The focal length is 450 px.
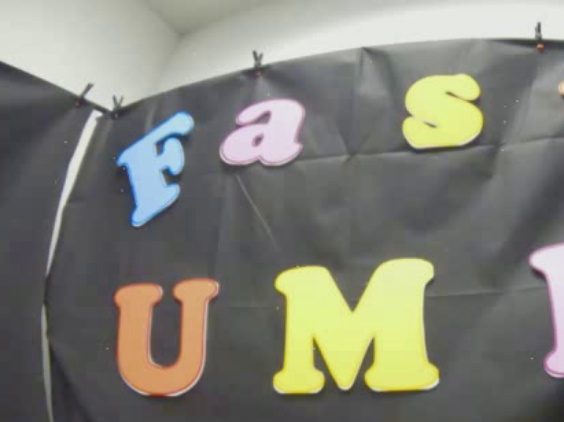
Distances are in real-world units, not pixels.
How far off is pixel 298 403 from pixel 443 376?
313 millimetres

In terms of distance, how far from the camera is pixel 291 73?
128.4 centimetres

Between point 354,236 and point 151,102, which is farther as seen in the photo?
point 151,102

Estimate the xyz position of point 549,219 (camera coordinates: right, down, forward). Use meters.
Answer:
(0.539, 0.001, 0.791)

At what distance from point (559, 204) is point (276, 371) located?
28.60 inches

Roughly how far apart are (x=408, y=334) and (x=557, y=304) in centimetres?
30.5

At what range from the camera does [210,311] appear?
1.018 m

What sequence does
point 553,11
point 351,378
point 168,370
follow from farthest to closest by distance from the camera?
point 553,11
point 168,370
point 351,378

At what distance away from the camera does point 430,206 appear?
92.3cm

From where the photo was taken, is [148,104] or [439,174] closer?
[439,174]

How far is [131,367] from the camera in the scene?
41.56 inches

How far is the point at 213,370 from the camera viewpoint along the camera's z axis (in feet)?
3.121

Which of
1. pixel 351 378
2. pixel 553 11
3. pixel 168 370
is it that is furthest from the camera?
pixel 553 11

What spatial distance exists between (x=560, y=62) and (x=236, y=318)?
1.101m

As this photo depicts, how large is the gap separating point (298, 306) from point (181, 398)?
0.382 metres

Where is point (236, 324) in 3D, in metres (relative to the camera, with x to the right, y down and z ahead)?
(-0.110, 0.276, 0.977)

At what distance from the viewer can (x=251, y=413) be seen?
0.870m

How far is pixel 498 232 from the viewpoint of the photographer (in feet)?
2.702

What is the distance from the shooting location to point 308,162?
110.8 cm

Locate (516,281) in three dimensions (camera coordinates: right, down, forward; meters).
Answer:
(0.455, 0.148, 0.763)

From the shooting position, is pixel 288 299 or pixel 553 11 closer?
pixel 288 299

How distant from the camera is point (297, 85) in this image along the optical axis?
1.254 metres

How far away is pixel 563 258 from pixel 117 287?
112.1 cm
